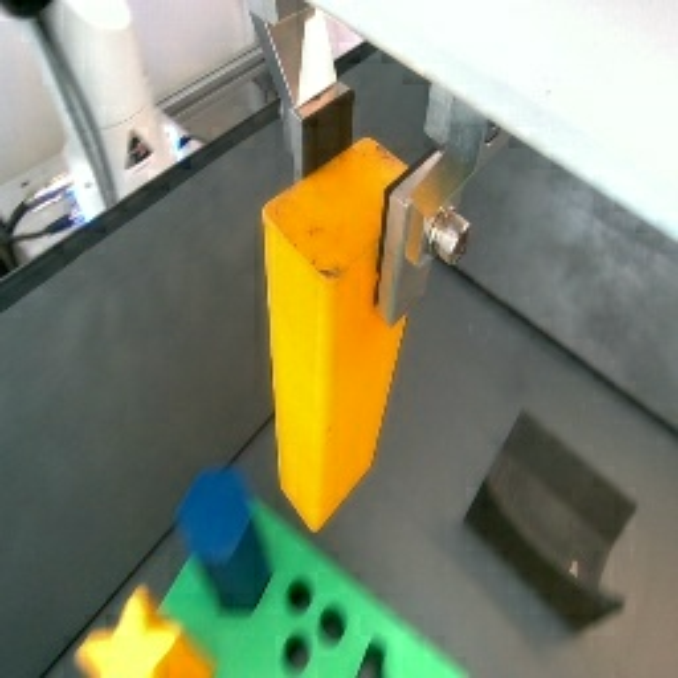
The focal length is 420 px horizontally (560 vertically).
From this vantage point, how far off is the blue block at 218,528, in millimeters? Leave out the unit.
265
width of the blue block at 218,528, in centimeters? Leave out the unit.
4
